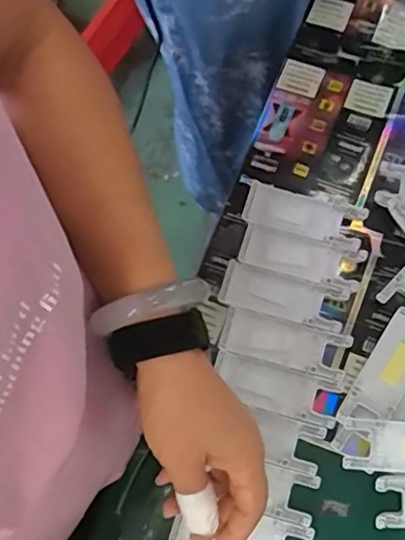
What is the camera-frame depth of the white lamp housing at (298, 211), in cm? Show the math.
Edge pixels: (243, 204), (349, 229)
Real size across the view ≈ 9.5 cm
Size in the image = sqrt((349 - 243)^2 + (229 - 204)^2) = 109 px
Focal length ≈ 570 px
Distance from the camera = focal length * real size / size in the image = 570 * 9.5 / 109 = 49.7 cm
